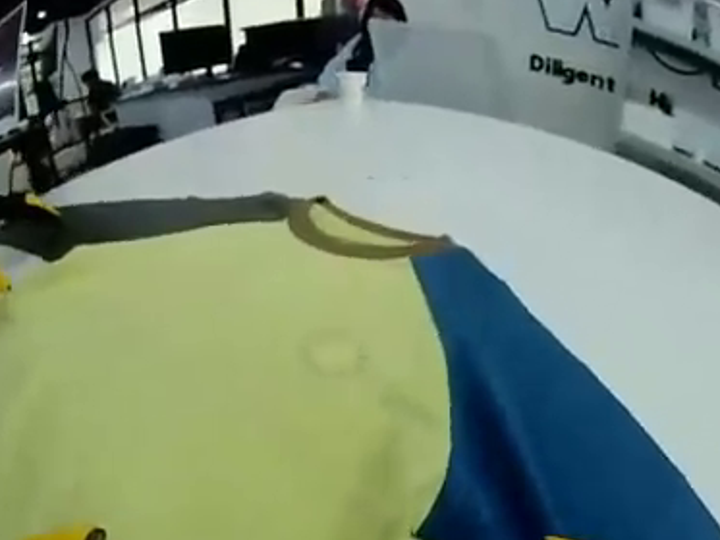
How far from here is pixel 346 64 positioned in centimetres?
193.4

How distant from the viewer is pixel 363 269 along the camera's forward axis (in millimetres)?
273

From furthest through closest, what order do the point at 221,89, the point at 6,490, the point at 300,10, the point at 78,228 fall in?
the point at 300,10 → the point at 221,89 → the point at 78,228 → the point at 6,490

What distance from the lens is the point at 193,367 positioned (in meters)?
0.193

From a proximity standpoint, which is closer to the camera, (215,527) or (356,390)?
(215,527)

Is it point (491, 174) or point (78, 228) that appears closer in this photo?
point (78, 228)

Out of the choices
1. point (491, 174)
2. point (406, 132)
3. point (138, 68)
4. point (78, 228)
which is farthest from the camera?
point (138, 68)

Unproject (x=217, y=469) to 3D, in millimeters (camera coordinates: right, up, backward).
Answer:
(-58, -80, -144)

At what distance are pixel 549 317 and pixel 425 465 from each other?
0.471 feet

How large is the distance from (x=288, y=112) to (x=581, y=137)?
198.2 cm

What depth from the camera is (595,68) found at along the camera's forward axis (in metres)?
1.879

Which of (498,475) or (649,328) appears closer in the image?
(498,475)

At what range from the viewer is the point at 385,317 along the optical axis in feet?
0.755

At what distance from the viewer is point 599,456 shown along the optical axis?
151mm

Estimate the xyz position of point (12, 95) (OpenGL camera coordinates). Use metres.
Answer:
(-0.569, 0.350, -0.469)

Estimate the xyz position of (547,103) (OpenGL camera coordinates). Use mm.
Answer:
(1131, 1051, -2148)

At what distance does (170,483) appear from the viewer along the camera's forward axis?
13.6cm

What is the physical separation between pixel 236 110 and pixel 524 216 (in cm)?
206.8

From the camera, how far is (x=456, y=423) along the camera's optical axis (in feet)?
0.544

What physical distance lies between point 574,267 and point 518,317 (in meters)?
0.109

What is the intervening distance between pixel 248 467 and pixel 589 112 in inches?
100.92

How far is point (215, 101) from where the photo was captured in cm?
196.9

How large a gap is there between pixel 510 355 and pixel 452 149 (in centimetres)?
44.6
